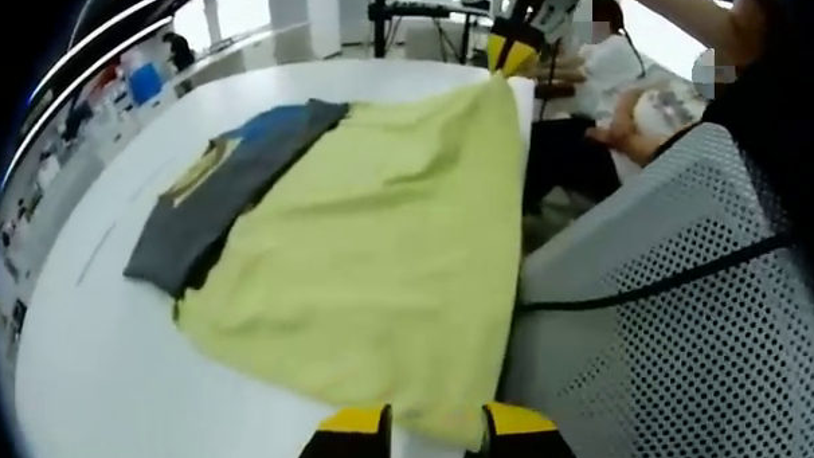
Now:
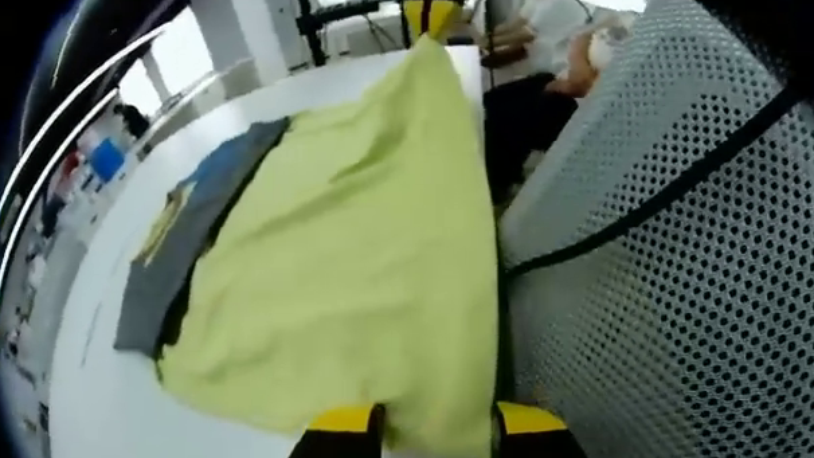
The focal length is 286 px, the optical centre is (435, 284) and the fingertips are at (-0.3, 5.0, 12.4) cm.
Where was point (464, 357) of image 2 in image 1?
[474, 366]
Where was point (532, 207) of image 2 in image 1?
[554, 259]
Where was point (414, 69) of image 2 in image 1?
[481, 99]
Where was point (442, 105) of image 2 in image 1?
[497, 140]
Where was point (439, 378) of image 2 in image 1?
[450, 379]
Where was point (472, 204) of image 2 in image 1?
[504, 241]
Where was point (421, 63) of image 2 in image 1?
[488, 96]
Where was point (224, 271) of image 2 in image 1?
[265, 236]
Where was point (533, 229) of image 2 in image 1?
[551, 277]
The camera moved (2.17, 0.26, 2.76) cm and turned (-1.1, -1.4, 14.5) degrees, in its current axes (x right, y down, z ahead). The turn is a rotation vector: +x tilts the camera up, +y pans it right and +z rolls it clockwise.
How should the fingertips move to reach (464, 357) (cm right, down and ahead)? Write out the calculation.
In image 1: (474, 366)
Lens distortion: small
Without the rotation = (474, 366) rotated by (1.1, 1.4, -14.5) degrees = (499, 347)
Parallax in x = 499 - 464 = 35 px
Pixels from centre = 499 - 435 = 64 px
Depth = (focal length · move right - pixels from centre · move ahead) / parallax = (286 · 2.17 - 64 · 2.76) / 35 = (620.62 - 176.64) / 35 = 443.98 / 35 = 12.7 cm
Right of the camera = (x - centre x) · depth / focal length = (464 - 435) · 12.7 / 286 = 1.3 cm
Down from the camera = (y - centre y) · depth / focal length = (357 - 284) · 12.7 / 286 = 3.2 cm
Offset = (right, down, depth) - fingertips = (1.3, 3.2, 12.7) - (-0.3, 5.0, 12.4) = (1.6, -1.8, 0.3) cm
Between the fingers? maybe
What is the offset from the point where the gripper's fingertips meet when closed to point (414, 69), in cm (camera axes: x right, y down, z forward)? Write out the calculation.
In image 1: (481, 99)
Lens distortion: too large to triangulate
Depth by eye ≈ 19.8 cm
Right of the camera ≈ -1.8 cm
Down from the camera ≈ -18.9 cm
Offset = (right, down, depth) - fingertips = (-1.8, -18.9, 19.8) - (-0.3, 5.0, 12.4) = (-1.5, -23.9, 7.4) cm
Between the fingers? no
